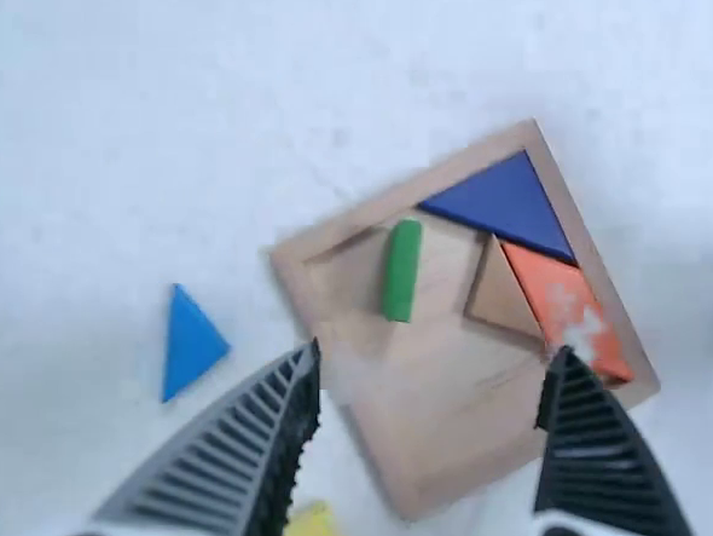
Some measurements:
The white table at <146, 119> has a depth from the camera of 8.8 inches.
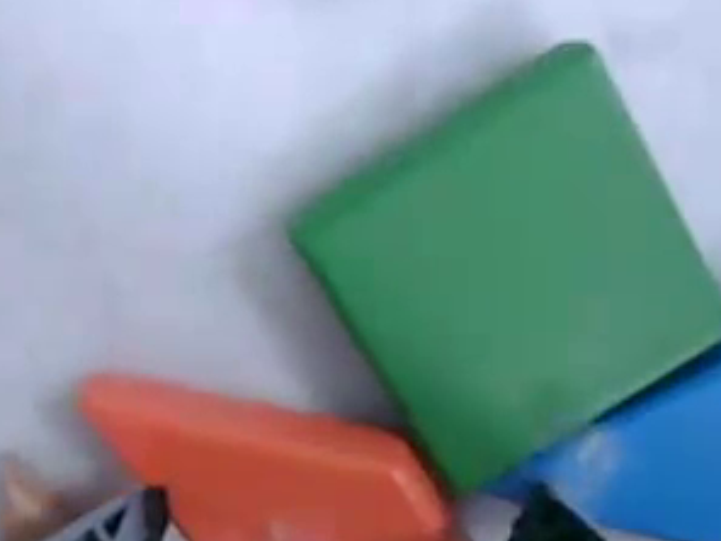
The orange parallelogram at <294, 530> has a depth from the camera of 4.6 inches.
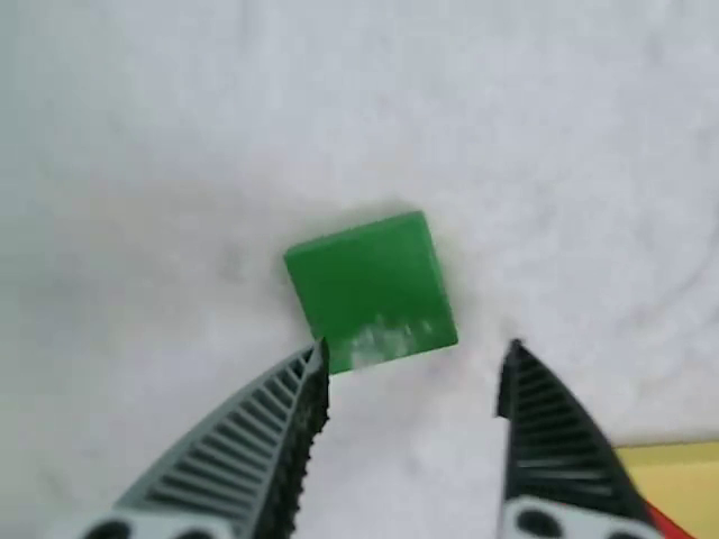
The green square at <371, 290> has a depth from the camera of 5.0 inches.
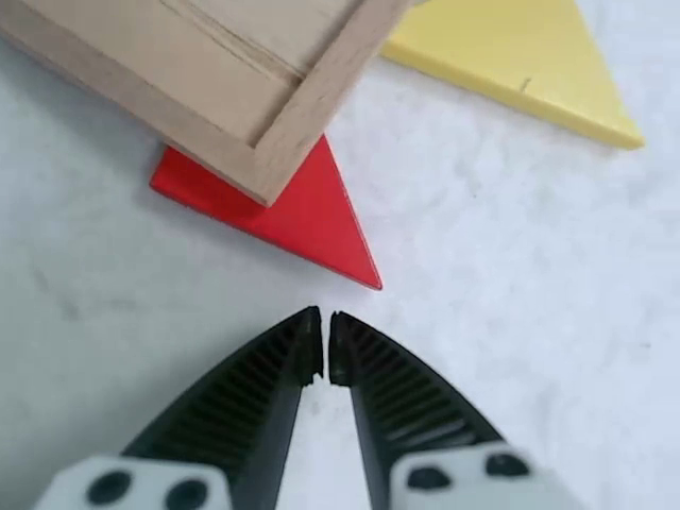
The wooden tray at <309, 112> has a depth from the camera of 5.1 inches.
